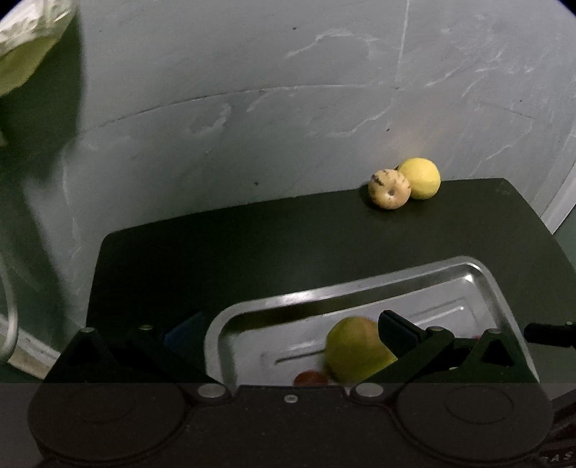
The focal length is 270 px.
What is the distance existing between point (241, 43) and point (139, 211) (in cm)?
22.1

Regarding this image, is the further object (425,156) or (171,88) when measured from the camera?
(425,156)

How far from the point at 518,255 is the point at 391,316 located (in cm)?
31.1

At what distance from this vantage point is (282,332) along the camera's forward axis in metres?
0.221

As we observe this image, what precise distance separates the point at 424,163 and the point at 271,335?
26.7 cm

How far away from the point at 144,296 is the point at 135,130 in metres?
0.166

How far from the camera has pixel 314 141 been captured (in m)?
0.275

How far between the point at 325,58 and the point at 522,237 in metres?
0.370

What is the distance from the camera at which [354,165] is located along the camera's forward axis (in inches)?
12.25

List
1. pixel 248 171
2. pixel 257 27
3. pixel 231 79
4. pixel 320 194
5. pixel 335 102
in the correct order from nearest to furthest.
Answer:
1. pixel 257 27
2. pixel 231 79
3. pixel 335 102
4. pixel 248 171
5. pixel 320 194

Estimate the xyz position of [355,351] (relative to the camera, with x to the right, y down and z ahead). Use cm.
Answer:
(4.0, 6.7, 16.9)

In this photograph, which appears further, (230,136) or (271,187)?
(271,187)

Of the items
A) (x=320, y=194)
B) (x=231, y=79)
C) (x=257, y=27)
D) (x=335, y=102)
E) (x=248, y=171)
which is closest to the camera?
(x=257, y=27)

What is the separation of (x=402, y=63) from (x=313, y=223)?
208 millimetres

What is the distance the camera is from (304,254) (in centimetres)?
27.2

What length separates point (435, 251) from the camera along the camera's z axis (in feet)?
0.912

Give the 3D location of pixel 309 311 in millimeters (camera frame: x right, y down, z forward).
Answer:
(13, 51, 229)

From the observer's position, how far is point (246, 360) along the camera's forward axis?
0.670 feet

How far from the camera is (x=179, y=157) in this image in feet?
0.822

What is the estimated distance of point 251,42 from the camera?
0.181 m

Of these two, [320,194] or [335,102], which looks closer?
[335,102]

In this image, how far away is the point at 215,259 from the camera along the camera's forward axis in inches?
10.47

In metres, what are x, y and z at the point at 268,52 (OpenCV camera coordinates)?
(-0.024, -0.179, 0.191)
